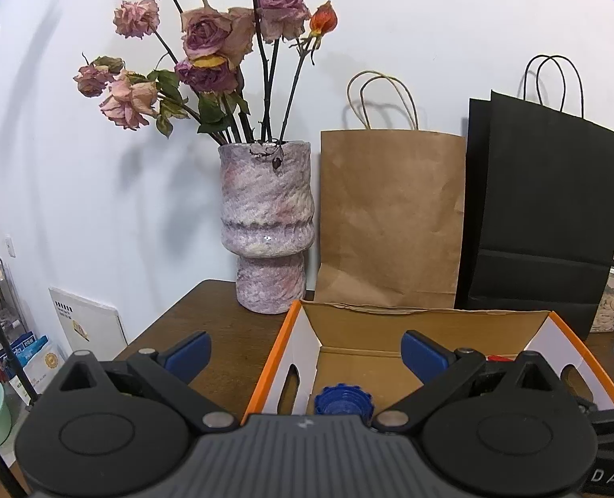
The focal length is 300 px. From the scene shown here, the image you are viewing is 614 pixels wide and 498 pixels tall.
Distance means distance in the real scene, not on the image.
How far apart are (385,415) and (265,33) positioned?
0.318 m

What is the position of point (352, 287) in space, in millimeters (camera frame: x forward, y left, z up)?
(420, -64, -55)

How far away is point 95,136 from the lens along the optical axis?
1.731ft

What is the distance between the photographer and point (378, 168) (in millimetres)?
378

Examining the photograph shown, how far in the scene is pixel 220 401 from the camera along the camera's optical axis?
0.263 metres

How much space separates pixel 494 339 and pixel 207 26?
46.0cm

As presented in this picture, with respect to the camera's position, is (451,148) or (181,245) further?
(181,245)

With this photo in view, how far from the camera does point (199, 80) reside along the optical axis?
0.255 m

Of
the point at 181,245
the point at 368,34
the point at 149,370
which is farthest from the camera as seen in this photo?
the point at 181,245

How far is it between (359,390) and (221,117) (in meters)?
0.352

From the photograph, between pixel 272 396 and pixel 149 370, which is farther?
pixel 272 396

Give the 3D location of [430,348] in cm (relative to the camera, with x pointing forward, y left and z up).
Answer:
(10.7, -4.9, -3.9)

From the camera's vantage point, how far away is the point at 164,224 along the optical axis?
1.815 ft

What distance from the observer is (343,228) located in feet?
1.362

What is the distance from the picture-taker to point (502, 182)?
29.5 cm

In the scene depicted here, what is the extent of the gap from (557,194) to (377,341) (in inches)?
11.86

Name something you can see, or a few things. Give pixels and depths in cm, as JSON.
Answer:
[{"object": "blue toothed cap", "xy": [342, 398], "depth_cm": 24.6}]

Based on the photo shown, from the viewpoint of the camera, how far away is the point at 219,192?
0.502m
